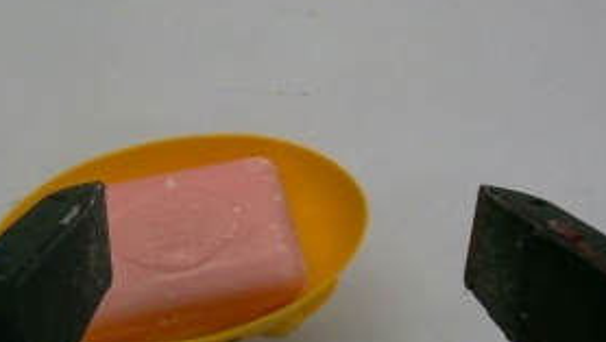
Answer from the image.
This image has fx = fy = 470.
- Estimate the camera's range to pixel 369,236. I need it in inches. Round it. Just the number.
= 9
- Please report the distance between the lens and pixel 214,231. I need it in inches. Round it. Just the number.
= 6
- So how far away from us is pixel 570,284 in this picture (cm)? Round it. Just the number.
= 8
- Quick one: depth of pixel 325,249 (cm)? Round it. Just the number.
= 17
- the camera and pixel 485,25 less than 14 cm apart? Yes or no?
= no
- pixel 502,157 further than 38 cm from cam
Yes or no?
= no
